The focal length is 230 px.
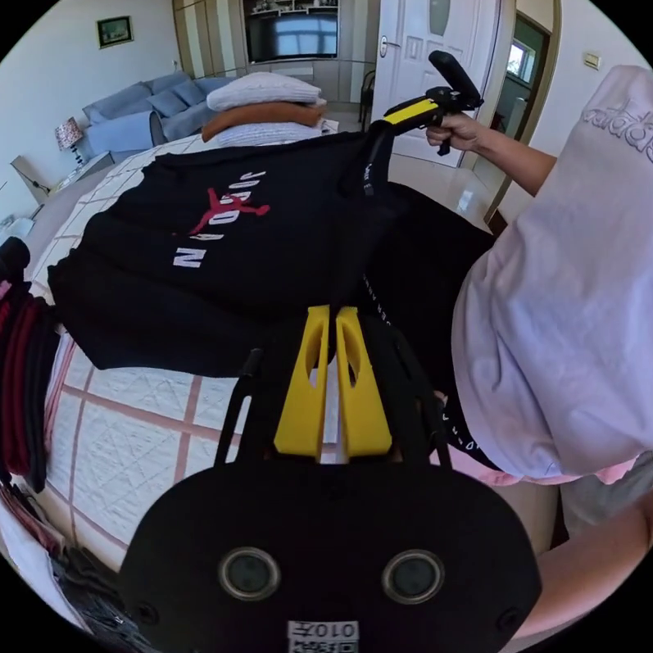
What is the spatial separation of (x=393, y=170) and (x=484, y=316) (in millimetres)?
1816

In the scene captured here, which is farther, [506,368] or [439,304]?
[439,304]

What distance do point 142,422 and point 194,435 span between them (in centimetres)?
7.0

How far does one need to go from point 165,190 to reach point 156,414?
46.2cm

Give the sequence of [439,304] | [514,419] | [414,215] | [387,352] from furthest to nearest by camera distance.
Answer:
[414,215] > [439,304] > [514,419] > [387,352]

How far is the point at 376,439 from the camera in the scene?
0.212ft

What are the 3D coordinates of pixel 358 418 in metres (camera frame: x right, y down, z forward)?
(0.010, 0.029, 0.070)

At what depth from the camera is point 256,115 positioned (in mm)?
410

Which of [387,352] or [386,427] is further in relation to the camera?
[387,352]

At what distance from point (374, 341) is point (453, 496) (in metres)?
0.07

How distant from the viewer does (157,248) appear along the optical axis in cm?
28.6

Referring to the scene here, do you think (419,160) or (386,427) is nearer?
(386,427)

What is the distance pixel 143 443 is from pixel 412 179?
2.00 meters

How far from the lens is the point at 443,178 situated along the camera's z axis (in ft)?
4.97

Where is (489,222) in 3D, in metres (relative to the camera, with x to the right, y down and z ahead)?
(1.068, -0.657, 1.174)

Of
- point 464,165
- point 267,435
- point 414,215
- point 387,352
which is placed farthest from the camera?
point 464,165

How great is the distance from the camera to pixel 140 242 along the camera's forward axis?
292mm

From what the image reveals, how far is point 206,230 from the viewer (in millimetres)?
307

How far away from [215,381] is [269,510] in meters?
0.20

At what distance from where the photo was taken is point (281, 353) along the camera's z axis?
9.2 cm

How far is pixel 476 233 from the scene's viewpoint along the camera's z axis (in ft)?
1.23

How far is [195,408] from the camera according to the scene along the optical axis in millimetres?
204

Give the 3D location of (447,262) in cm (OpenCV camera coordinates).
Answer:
(20.9, -10.7, 35.3)
